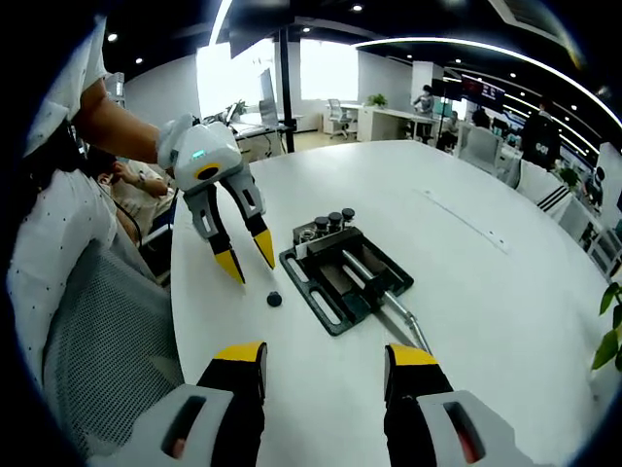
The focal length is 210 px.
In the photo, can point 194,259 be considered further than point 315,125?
No

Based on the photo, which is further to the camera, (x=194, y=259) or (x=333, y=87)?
(x=333, y=87)

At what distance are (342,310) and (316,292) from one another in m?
0.045

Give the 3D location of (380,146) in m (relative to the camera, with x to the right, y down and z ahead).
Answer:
(0.270, -0.447, 0.813)

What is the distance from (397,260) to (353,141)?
4.031 metres

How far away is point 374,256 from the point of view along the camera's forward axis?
0.270 m

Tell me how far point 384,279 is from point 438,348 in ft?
0.360

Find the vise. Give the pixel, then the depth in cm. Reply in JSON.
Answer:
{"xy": [340, 268], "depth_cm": 25.8}

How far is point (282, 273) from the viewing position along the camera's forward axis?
28.4 cm

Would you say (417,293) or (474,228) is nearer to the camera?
(417,293)

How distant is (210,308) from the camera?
9.36 inches

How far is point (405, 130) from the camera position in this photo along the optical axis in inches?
138.68

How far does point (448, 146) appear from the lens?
10.392ft

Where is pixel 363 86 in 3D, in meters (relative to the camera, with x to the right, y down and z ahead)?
(1.100, -4.011, 3.915)

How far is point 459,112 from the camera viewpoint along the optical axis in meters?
3.074

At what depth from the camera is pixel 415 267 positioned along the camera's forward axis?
0.944 feet

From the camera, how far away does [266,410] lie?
15.0cm

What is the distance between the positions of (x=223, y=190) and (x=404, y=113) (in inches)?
162.41
